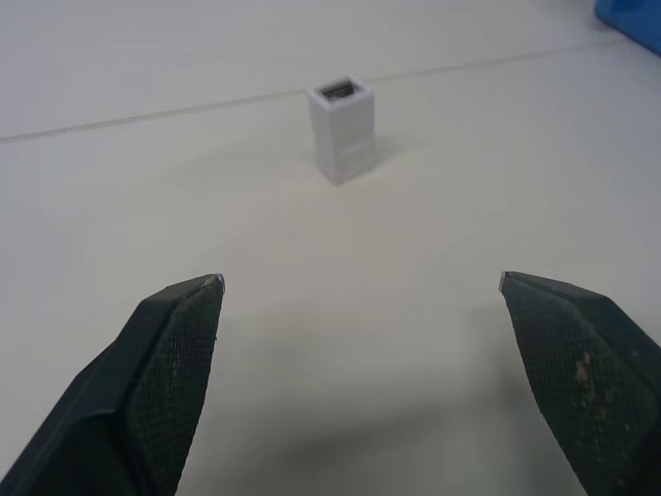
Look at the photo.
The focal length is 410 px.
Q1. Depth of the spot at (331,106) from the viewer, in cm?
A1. Roughly 14.8 cm.

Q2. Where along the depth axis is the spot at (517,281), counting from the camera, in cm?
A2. About 9.3 cm.

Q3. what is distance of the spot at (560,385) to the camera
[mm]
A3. It's 75 mm away.

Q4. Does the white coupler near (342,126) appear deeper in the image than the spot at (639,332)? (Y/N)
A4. Y

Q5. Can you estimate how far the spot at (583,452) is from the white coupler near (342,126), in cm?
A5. My estimate is 12.2 cm.

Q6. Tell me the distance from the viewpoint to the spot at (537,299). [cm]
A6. The depth is 8.4 cm.

